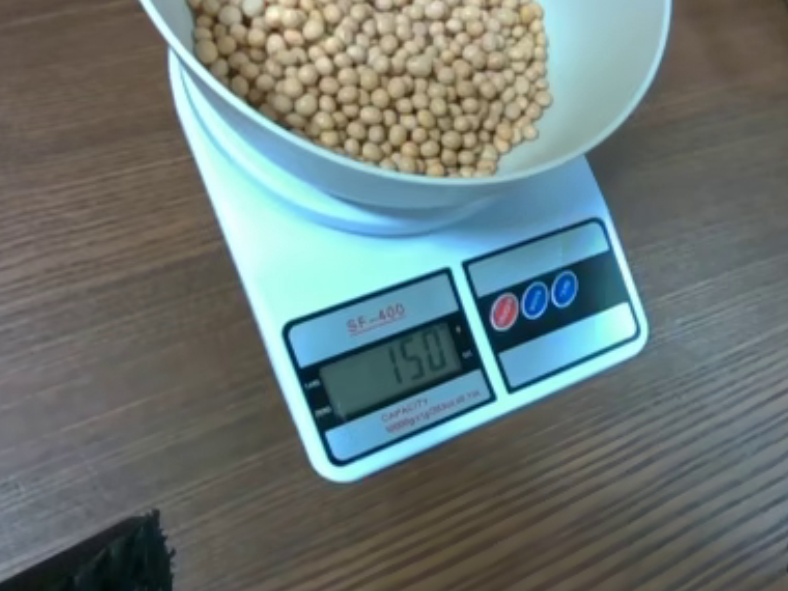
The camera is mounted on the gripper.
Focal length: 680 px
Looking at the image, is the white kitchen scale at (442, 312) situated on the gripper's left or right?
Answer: left
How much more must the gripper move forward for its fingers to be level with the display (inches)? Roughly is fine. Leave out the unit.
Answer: 6
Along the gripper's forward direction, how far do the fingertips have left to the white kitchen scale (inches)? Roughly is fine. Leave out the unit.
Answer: 7
